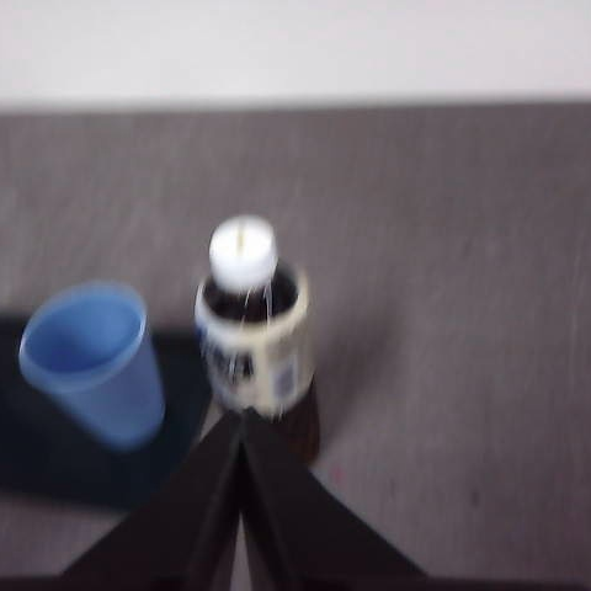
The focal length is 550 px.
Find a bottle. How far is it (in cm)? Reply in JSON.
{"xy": [251, 301], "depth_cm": 28.6}
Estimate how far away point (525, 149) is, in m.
0.608
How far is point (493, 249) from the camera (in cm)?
51.4
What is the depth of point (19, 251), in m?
0.592
